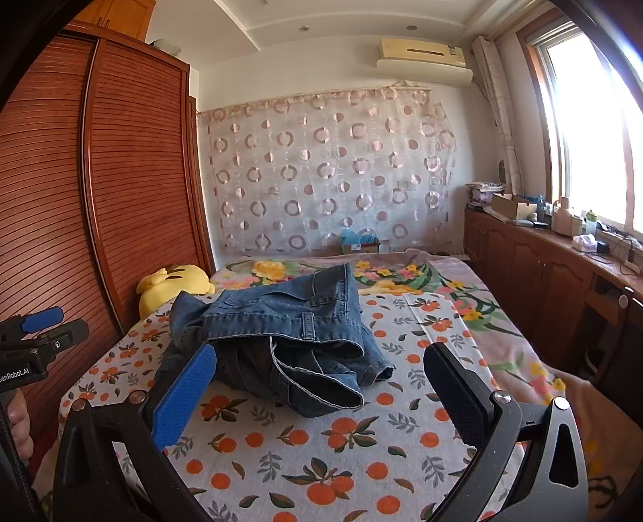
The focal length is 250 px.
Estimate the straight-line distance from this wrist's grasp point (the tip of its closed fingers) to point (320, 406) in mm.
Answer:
127

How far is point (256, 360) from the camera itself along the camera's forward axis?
0.269 metres

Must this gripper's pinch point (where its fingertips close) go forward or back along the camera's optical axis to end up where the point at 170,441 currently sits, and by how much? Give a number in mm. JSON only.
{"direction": "back", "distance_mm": 72}

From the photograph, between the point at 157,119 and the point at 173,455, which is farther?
the point at 157,119

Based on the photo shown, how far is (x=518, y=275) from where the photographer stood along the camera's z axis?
1223 millimetres

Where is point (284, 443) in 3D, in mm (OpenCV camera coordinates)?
(-40, 189, 220)

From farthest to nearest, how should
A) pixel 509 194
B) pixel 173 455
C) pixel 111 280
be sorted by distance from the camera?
1. pixel 509 194
2. pixel 111 280
3. pixel 173 455

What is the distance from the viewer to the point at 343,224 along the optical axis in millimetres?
2118

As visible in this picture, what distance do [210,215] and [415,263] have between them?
1.875 metres

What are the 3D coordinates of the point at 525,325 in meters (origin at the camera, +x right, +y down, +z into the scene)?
(1.242, 0.351, 1.115)

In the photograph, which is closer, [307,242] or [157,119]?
[157,119]

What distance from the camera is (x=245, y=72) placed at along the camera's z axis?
169.1cm

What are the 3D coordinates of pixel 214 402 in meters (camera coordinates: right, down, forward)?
(-0.141, 0.177, 0.274)

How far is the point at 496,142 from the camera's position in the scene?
1668mm

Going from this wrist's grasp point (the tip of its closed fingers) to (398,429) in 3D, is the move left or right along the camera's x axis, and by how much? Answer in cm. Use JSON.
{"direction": "right", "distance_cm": 8.3}

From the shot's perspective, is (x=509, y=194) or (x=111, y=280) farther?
(x=509, y=194)

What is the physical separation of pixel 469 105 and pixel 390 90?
76.0cm

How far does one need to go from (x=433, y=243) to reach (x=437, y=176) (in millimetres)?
599

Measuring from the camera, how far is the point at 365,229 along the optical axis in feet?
6.916

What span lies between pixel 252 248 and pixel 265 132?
106.8cm

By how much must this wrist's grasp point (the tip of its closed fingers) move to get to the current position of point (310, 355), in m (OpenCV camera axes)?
(-0.014, 0.064, 0.148)

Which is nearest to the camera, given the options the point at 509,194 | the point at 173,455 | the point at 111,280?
the point at 173,455

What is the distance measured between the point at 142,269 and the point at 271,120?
1.658 metres

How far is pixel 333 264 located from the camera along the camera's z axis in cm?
144.6

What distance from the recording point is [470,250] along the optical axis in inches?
74.31

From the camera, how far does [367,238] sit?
80.89 inches

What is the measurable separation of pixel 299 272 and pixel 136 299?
33.43 inches
